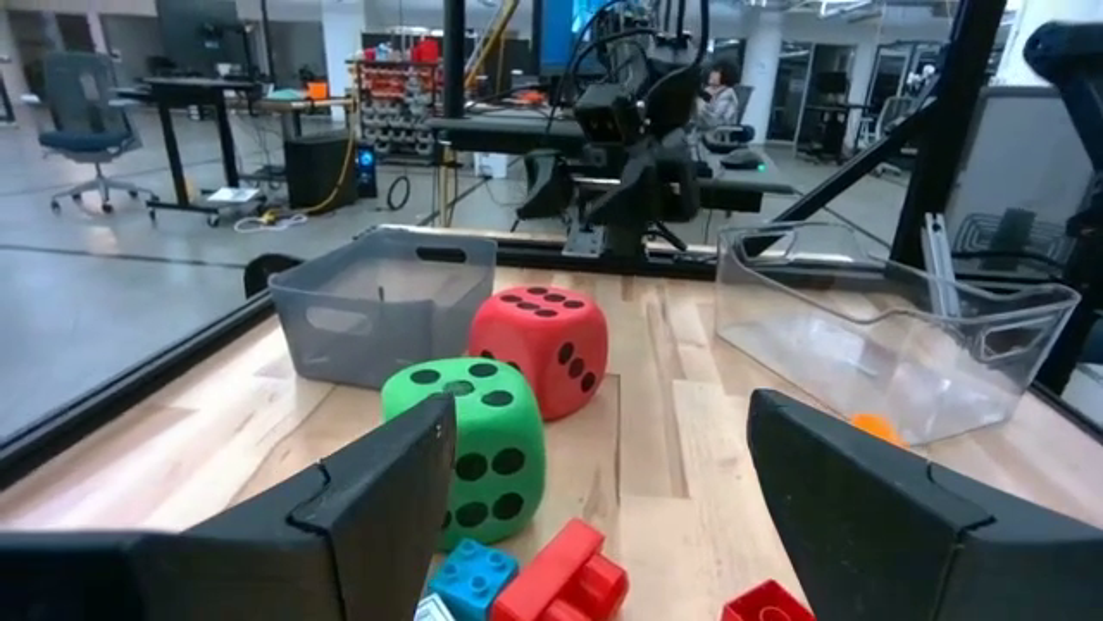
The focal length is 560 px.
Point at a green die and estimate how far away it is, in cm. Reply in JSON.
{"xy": [495, 494], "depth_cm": 29.0}
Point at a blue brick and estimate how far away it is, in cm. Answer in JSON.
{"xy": [476, 571], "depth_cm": 26.4}
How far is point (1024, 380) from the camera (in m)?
0.423
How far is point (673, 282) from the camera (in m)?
0.730
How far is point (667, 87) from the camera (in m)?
0.520
